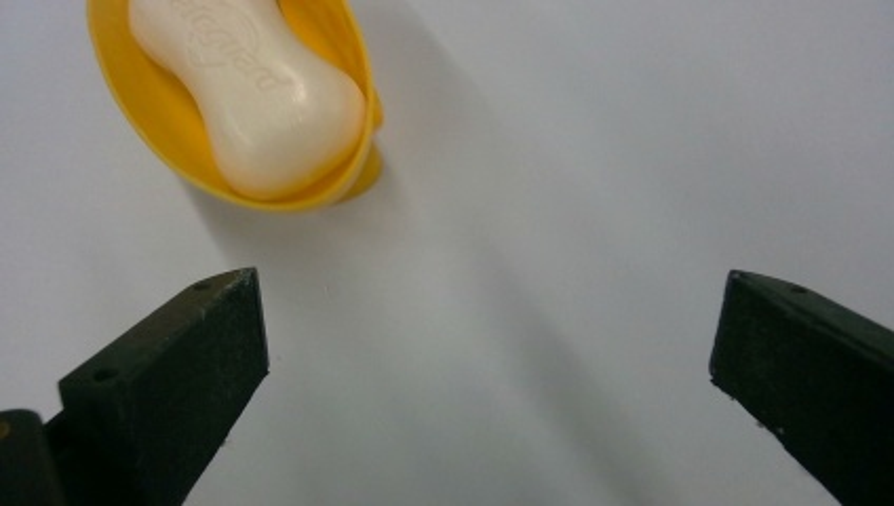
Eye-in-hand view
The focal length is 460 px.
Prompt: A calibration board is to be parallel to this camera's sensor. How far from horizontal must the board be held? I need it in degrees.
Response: 15 deg

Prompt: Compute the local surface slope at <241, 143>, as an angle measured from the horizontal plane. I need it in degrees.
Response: 20 deg

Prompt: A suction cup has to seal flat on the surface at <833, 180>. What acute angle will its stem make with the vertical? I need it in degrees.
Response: 0 deg

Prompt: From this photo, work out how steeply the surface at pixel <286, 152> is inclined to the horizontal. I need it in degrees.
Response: 32 deg

